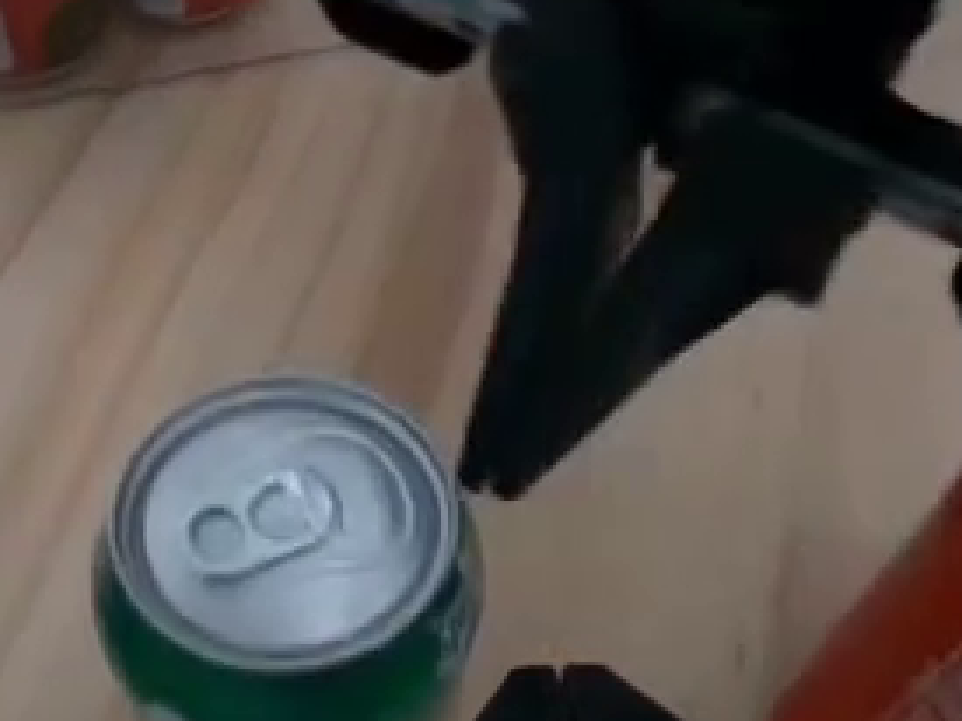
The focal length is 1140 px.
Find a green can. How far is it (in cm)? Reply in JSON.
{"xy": [288, 551], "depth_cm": 17.5}
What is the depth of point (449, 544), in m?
0.180
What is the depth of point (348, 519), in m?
0.180
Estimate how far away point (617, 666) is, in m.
0.306
